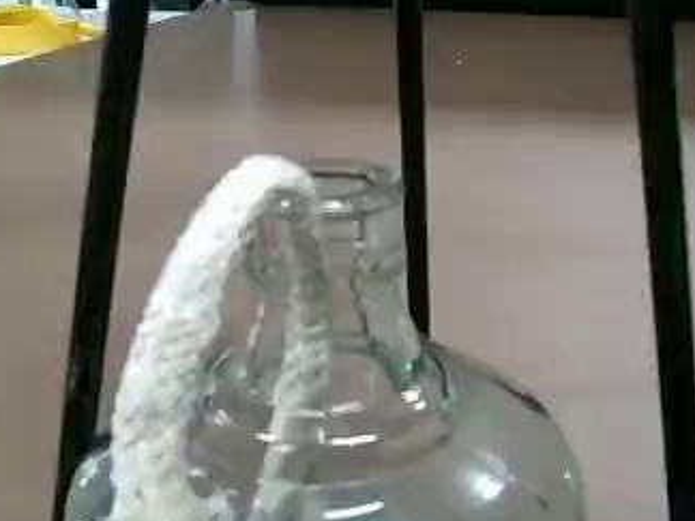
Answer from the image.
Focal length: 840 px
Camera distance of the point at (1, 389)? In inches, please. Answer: 9.5
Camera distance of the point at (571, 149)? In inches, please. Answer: 19.8
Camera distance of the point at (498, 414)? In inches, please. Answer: 5.3
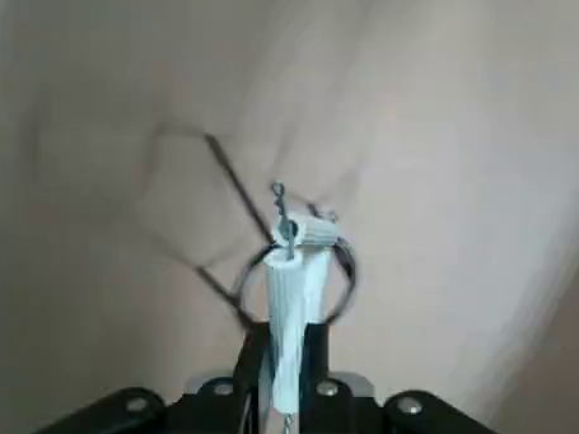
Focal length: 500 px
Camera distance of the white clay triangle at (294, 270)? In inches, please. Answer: 5.9
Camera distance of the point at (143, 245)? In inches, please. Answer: 15.5
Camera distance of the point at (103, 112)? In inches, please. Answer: 13.2
